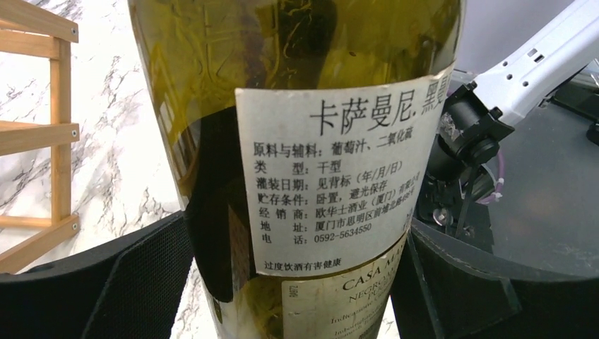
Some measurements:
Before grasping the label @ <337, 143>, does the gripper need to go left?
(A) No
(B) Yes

A

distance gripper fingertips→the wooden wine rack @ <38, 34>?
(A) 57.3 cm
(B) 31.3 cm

B

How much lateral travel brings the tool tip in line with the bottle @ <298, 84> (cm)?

0.6 cm to the right

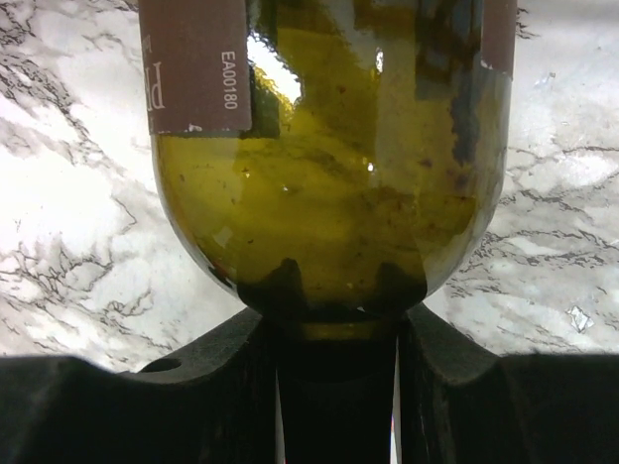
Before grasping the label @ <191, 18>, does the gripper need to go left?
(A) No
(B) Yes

B

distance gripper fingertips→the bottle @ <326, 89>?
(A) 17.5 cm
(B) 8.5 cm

B

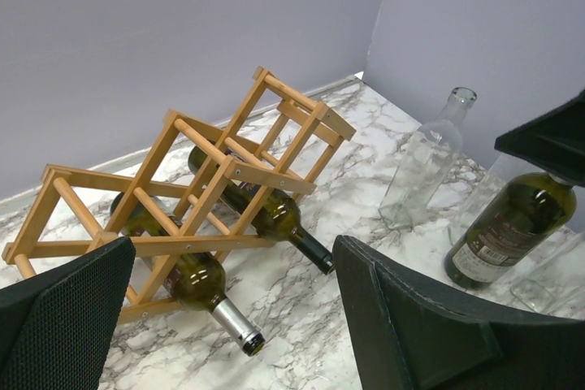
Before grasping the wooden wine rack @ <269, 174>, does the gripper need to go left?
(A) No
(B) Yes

A

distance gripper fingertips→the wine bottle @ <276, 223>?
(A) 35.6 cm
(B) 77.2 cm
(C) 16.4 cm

A

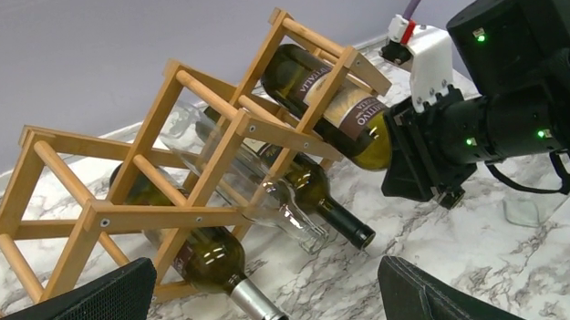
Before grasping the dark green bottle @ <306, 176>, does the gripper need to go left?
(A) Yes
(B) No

B

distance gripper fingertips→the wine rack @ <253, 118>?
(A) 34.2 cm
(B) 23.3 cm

B

